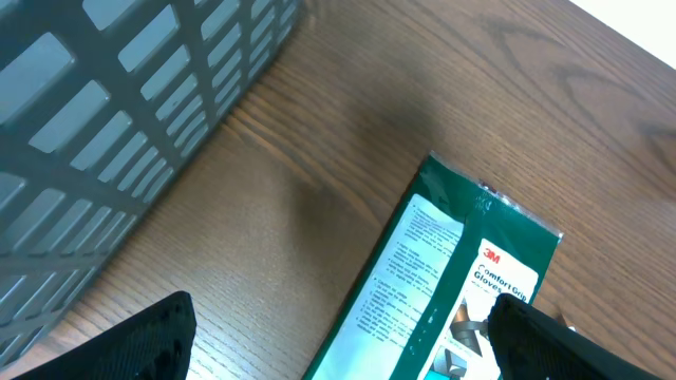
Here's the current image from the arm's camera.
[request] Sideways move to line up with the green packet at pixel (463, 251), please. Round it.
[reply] 10 cm right
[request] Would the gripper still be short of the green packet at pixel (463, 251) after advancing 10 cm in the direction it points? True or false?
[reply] True
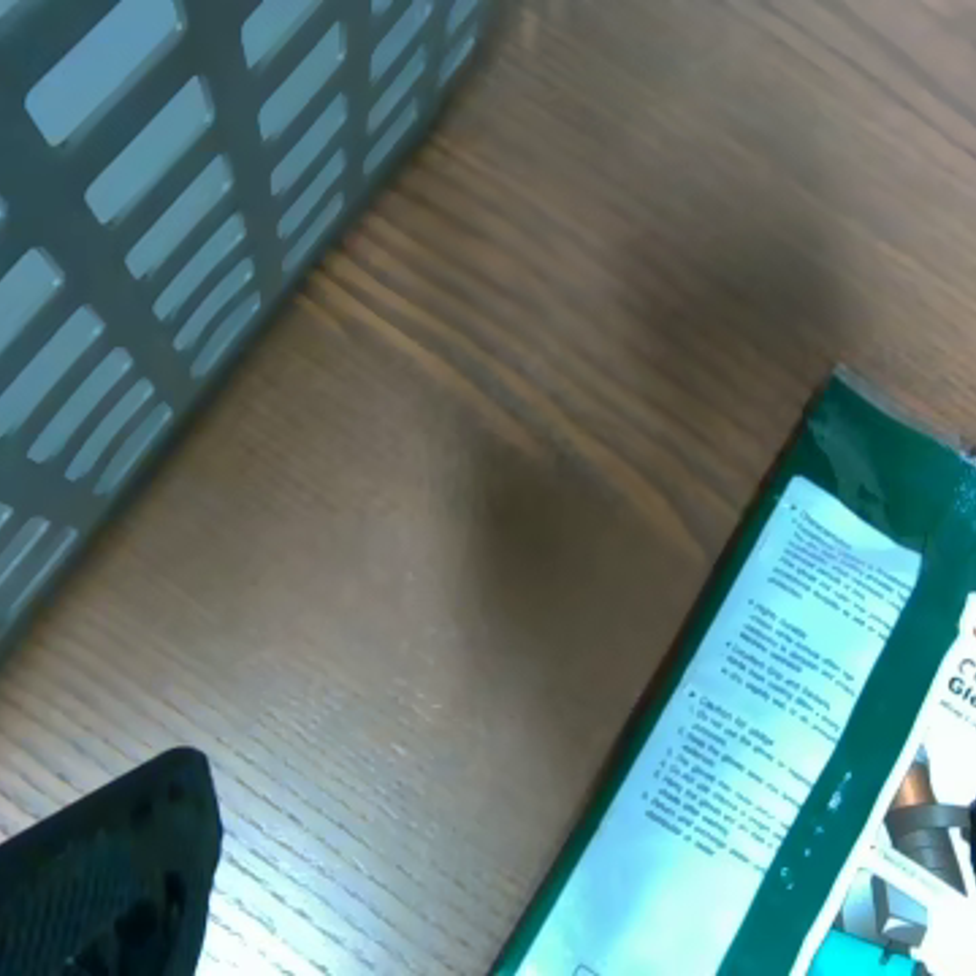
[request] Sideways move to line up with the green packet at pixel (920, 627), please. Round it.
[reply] 11 cm right
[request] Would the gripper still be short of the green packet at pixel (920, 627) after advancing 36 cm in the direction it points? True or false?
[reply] False
